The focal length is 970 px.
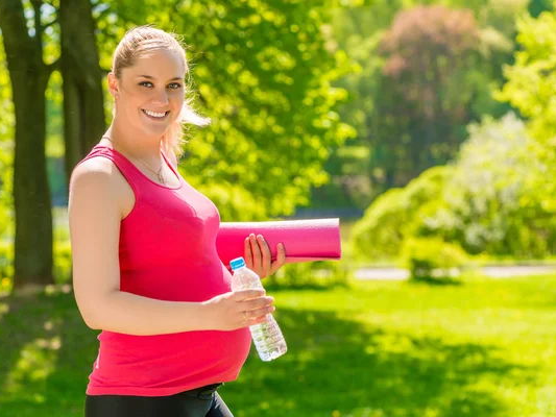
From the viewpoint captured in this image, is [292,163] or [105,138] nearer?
[105,138]

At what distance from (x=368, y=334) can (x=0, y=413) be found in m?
5.48

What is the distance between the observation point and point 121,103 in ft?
8.36

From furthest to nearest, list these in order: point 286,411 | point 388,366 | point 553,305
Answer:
point 553,305
point 388,366
point 286,411

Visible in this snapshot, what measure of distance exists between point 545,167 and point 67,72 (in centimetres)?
1110

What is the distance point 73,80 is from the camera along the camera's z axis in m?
11.7

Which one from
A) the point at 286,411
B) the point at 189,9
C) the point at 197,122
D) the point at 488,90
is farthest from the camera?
the point at 488,90

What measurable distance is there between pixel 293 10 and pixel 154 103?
399 inches

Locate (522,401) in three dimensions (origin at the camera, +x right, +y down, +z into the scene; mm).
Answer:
(1997, 1583, 7907)

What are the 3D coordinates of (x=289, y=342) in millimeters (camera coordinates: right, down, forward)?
(132, 1543, 11132)

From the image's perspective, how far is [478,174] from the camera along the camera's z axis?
28.0 metres

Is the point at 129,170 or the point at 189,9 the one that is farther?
the point at 189,9

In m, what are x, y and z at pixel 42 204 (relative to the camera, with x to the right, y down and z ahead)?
(-2.93, -0.05, 12.05)

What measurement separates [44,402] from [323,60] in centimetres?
669

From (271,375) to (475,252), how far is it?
19914 millimetres

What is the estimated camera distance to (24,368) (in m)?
9.27

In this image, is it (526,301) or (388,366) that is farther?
(526,301)

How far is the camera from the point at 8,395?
847 centimetres

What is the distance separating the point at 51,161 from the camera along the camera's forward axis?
71.6 m

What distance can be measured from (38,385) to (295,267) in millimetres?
12069

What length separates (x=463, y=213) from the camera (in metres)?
27.9

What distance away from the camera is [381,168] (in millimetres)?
58383

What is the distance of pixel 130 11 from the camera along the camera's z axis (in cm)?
1090
